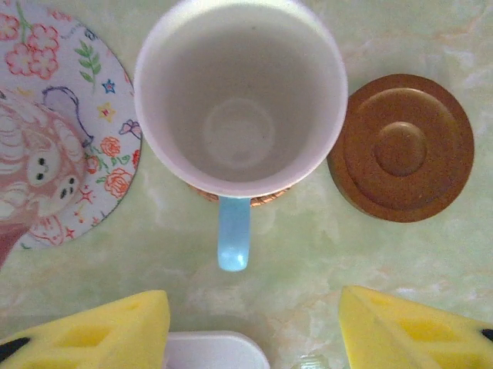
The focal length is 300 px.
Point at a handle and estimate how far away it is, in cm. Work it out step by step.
Position in the image: (233, 240)
Endpoints: (219, 234), (249, 234)
Span in the image = 249 - 219 = 30 px
True span ≈ 1.3 cm
Distance from the camera = focal length * true span / span in the image = 300 * 1.3 / 30 = 13.0 cm
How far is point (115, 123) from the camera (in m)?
0.220
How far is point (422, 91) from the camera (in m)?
0.219
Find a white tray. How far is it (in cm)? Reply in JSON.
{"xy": [190, 350], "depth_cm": 22.0}
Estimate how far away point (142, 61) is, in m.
0.114
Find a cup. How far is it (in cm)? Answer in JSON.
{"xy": [233, 54], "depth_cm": 14.7}
